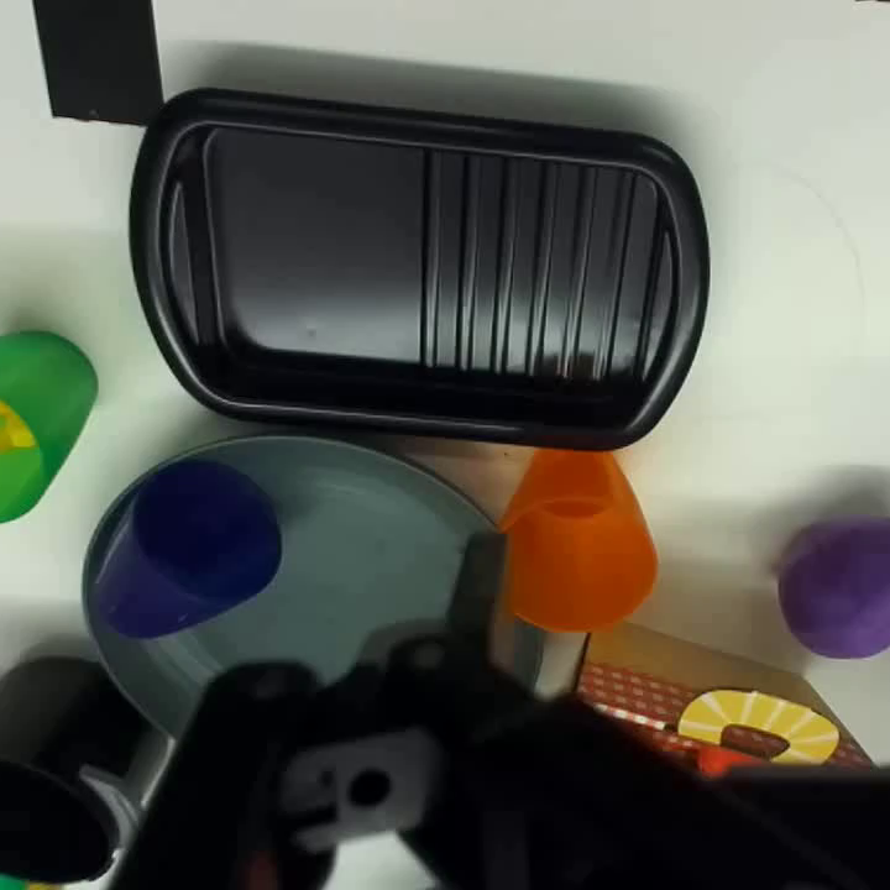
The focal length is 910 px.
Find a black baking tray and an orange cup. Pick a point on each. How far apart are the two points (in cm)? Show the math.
Black baking tray: pixel (315, 246), depth ≈ 42.6 cm
Orange cup: pixel (580, 544), depth ≈ 48.6 cm
Gap in the image plane ≈ 19.2 cm
Depth gap = 48.6 - 42.6 = 6.0 cm
Straight-line distance = √(gap in the image plane² + depth gap²) = √(19.2² + 6.0²) = 20.1 cm
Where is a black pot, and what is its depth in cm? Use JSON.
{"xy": [36, 773], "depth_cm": 47.7}
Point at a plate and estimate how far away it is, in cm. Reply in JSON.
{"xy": [365, 555], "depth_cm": 51.4}
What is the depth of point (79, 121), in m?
0.40
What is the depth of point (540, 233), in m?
0.42
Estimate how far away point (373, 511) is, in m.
0.50
